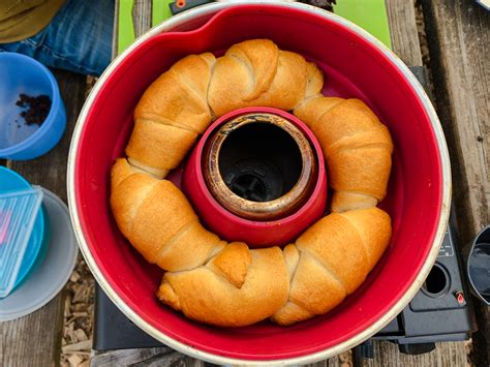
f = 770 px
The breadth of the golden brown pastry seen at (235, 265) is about twenty centimetres.
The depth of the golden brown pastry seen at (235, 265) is fifty centimetres.
